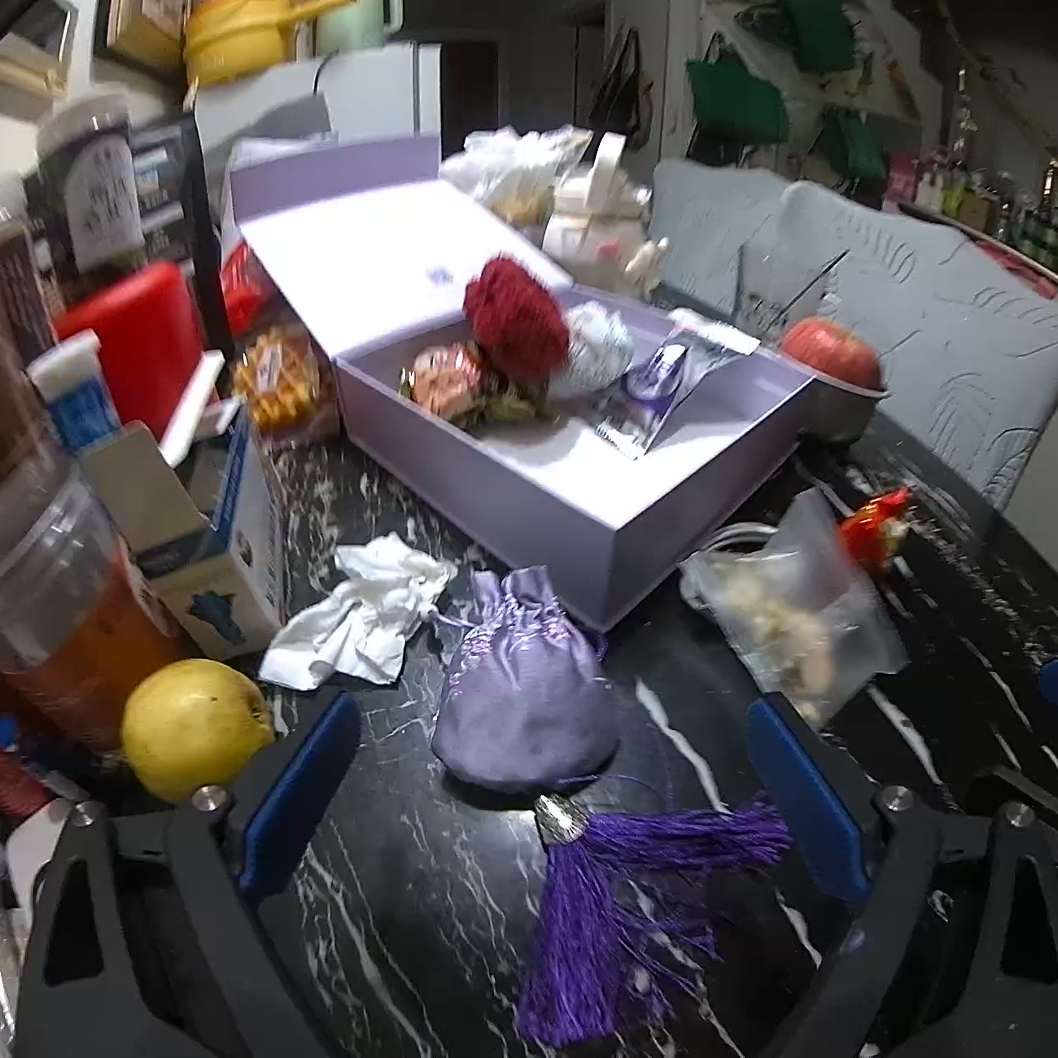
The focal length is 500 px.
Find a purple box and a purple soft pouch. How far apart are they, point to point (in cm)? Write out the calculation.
Purple box: pixel (371, 247), depth: about 33.0 cm
Purple soft pouch: pixel (530, 710), depth: about 14.8 cm
Gap across the image: about 32.2 cm
Depth gap = 33.0 - 14.8 = 18.2 cm
Distance = sqrt(gap across the image^2 + depth gap^2) = sqrt(32.2^2 + 18.2^2) = 37.0 cm
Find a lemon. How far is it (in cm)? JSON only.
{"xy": [194, 721], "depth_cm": 12.1}
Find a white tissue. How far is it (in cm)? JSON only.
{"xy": [353, 633], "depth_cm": 19.1}
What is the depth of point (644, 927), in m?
0.12
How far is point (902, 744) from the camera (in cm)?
16.6
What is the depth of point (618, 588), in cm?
19.9
